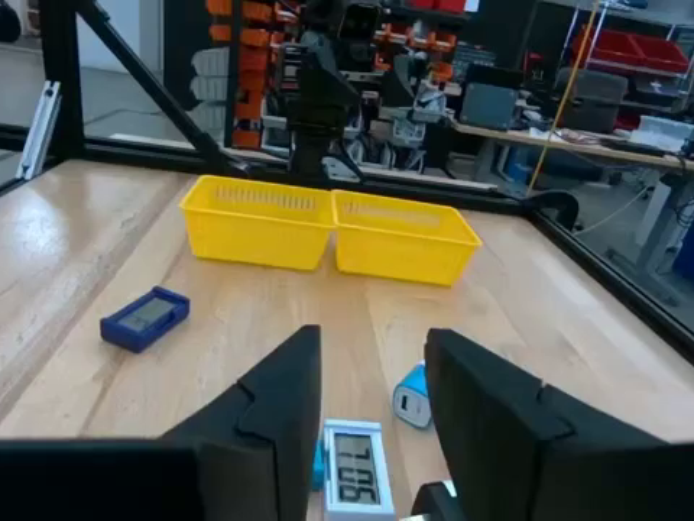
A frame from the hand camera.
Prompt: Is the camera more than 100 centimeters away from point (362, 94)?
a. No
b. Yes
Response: a

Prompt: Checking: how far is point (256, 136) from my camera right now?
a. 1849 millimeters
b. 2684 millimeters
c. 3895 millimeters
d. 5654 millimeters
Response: b

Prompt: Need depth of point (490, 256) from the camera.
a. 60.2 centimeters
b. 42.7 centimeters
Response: a

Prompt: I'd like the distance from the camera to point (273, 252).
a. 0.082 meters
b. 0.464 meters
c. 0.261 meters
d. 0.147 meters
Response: b

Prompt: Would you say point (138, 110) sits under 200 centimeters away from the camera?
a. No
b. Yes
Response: a

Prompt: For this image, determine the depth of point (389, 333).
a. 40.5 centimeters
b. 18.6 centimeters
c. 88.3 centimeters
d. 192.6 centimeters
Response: a

